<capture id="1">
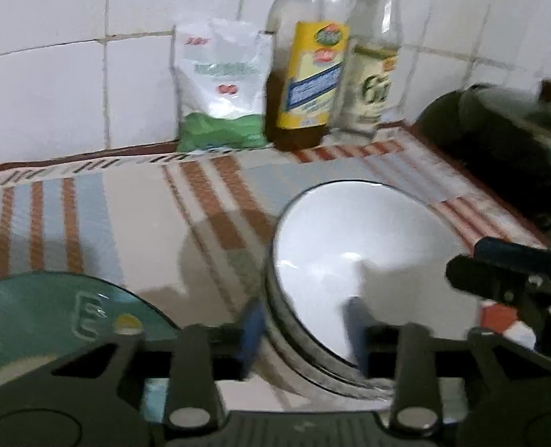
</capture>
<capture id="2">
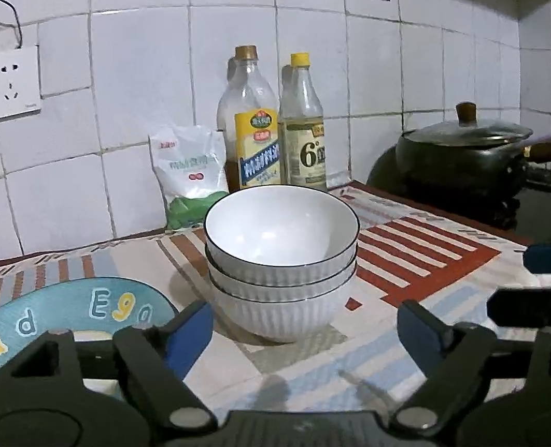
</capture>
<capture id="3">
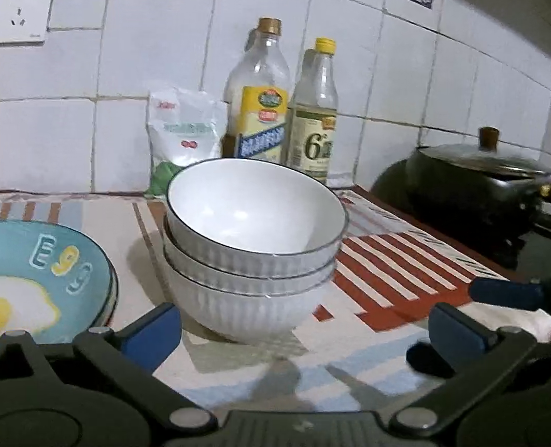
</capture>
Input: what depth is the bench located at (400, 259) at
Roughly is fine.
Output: ~0.43 m
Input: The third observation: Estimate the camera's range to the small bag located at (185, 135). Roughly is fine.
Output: ~0.51 m
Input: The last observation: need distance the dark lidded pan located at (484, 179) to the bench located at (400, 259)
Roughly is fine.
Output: ~0.21 m
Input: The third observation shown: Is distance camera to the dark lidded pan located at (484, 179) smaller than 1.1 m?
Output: yes
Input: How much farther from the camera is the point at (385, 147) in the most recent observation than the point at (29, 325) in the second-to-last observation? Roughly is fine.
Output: 0.43 m
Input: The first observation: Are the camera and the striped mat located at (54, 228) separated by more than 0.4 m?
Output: no
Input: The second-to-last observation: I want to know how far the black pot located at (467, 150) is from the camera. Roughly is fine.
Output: ~0.55 m
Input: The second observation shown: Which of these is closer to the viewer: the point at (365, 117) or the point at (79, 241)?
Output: the point at (79, 241)
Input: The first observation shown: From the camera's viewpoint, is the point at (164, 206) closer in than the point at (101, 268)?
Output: no
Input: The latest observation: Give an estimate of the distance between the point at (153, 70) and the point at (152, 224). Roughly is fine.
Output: ~0.22 m
